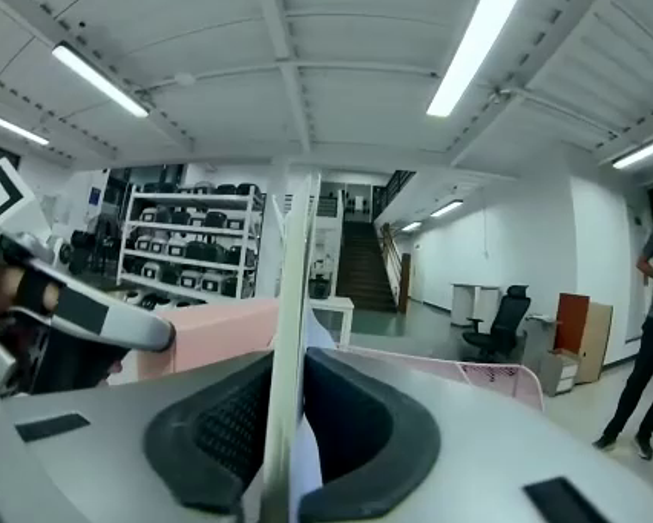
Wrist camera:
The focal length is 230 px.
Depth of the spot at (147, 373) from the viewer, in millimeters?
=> approximately 168 millimeters
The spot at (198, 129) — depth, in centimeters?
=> approximately 275.2 centimeters
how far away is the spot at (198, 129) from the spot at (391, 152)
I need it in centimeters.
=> approximately 284.8 centimeters
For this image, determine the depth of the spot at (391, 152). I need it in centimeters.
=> approximately 303.7 centimeters
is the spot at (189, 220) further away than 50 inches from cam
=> yes
